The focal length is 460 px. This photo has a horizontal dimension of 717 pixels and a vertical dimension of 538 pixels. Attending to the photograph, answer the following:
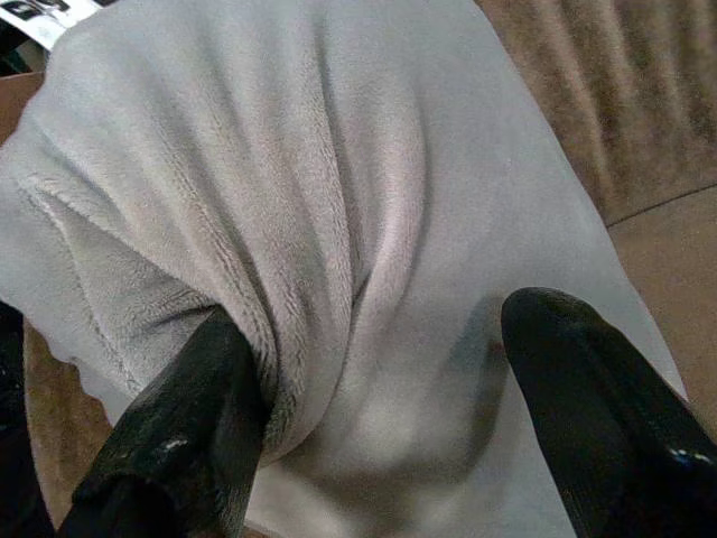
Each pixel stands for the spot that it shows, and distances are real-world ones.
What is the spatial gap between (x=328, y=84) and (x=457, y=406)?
8.1 cm

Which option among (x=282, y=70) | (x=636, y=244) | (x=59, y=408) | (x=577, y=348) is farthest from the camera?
(x=636, y=244)

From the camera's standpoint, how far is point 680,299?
0.39m

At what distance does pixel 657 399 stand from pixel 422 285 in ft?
0.18

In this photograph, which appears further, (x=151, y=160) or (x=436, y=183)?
(x=436, y=183)

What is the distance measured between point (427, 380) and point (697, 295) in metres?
0.39

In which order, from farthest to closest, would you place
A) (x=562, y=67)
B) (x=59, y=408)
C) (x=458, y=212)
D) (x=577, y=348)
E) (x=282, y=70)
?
(x=562, y=67) > (x=59, y=408) > (x=458, y=212) > (x=282, y=70) > (x=577, y=348)

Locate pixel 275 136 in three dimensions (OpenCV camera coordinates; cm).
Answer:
(-1.7, -2.7, 9.3)

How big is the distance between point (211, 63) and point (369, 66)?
3.5cm

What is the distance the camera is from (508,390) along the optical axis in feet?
0.38

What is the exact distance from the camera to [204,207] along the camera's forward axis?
86 mm

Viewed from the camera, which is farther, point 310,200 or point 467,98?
point 467,98

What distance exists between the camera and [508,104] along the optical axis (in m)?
0.14

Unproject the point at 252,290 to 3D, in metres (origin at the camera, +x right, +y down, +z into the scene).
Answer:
(-0.020, 0.004, 0.084)

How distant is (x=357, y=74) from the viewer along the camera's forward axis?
10.4 centimetres

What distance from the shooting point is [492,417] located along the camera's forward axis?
0.12 m

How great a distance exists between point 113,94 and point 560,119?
32.8cm

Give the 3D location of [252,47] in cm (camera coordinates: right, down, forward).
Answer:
(-2.2, -4.6, 9.6)

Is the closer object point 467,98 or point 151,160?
point 151,160

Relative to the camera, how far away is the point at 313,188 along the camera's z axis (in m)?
0.09

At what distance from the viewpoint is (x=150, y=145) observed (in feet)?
0.29

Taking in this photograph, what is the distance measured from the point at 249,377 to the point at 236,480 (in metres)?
0.02

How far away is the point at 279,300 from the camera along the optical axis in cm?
8.5
